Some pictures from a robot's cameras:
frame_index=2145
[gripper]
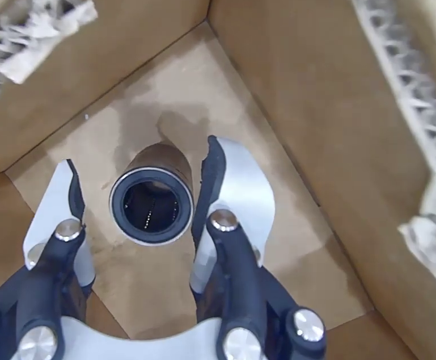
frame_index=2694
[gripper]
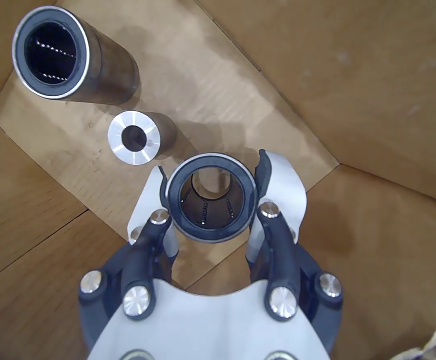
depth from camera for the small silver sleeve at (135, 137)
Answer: 14.1 cm.
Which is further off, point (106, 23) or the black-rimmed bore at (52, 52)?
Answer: Point (106, 23).
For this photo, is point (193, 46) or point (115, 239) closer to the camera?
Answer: Point (193, 46).
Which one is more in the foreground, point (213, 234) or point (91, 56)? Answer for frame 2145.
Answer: Point (213, 234).
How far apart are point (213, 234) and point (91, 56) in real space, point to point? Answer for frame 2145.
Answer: 9.4 cm.
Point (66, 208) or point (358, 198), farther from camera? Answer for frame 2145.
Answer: Point (358, 198).
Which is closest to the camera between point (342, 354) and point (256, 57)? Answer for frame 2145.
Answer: Point (256, 57).
